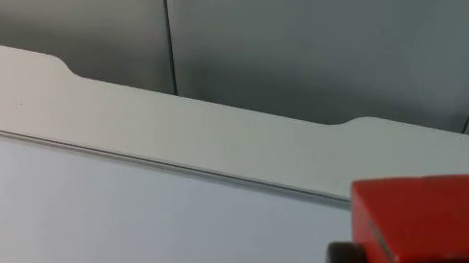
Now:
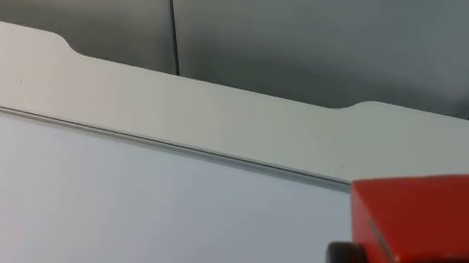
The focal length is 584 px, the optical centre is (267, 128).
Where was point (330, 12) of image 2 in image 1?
[324, 32]
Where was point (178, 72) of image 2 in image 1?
[176, 92]
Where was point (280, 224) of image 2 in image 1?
[278, 241]
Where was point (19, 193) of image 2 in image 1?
[20, 216]
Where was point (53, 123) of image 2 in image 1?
[53, 145]
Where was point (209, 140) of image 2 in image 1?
[208, 159]
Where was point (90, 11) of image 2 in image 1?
[88, 34]
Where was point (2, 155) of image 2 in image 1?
[3, 179]
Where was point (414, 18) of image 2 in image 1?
[406, 36]
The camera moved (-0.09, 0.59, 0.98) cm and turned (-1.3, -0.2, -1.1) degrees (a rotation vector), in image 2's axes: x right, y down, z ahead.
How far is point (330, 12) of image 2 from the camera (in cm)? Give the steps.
Same point in image 1: (324, 32)
Lens distortion: small
Without the rotation = (324, 32) rotated by (1.3, 0.2, 1.1) degrees = (328, 19)
Shift in y = 19 − 12 = 7 px, too small to triangulate
Estimated depth ≈ 67.6 cm
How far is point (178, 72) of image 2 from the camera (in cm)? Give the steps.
Same point in image 1: (176, 92)
Lens distortion: small
Without the rotation = (176, 92) rotated by (1.3, 0.2, 1.1) degrees = (179, 77)
Shift in y = 77 − 72 = 5 px, too small to triangulate
Estimated depth ≈ 82.0 cm
